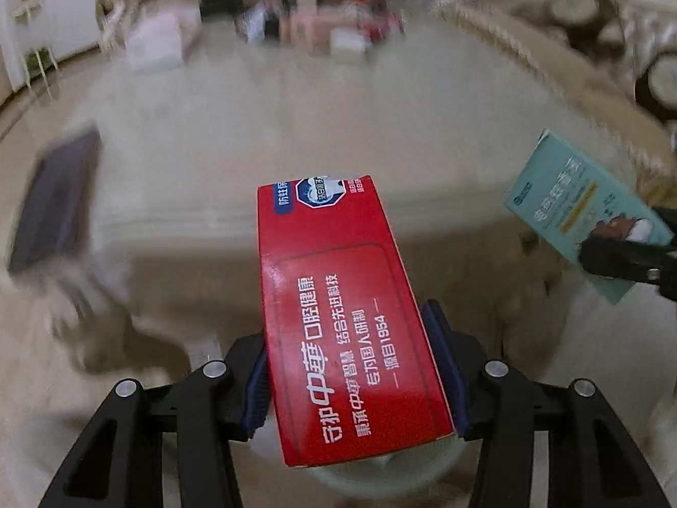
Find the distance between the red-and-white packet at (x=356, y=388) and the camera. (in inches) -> 3.1 in
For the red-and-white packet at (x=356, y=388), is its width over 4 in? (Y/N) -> N
